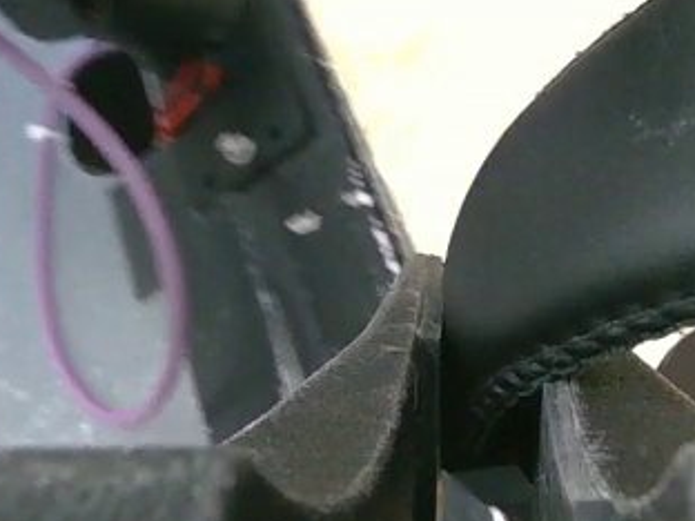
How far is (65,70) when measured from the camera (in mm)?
543

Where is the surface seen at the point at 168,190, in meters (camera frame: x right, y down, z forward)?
(-0.083, -0.034, 0.476)

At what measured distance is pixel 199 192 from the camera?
46.2 cm

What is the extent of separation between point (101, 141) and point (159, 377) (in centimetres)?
11.6

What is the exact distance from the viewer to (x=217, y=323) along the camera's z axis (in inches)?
17.29

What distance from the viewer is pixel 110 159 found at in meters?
0.51

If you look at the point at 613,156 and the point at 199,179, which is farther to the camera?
the point at 199,179

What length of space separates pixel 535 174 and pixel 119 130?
42.2cm

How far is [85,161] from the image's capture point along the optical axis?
0.51 meters

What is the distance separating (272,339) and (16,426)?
0.16 metres

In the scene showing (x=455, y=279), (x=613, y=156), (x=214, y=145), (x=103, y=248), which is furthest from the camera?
(x=103, y=248)

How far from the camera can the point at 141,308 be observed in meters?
0.47

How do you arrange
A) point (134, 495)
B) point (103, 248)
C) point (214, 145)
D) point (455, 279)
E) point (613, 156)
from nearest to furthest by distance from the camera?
point (134, 495), point (613, 156), point (455, 279), point (214, 145), point (103, 248)

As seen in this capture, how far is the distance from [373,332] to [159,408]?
1.165 ft

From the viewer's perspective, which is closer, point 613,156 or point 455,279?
point 613,156

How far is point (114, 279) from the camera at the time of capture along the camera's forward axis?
19.13 inches

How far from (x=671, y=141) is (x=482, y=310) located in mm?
27

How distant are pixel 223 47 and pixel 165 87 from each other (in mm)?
36

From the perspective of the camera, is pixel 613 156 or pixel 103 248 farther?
pixel 103 248

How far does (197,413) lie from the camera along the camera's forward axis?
43.5cm

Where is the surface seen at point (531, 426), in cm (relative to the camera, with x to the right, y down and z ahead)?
(1.6, 1.4, 8.3)

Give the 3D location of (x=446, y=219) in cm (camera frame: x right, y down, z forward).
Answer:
(4.0, -1.7, 38.8)

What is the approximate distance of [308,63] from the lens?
444 mm
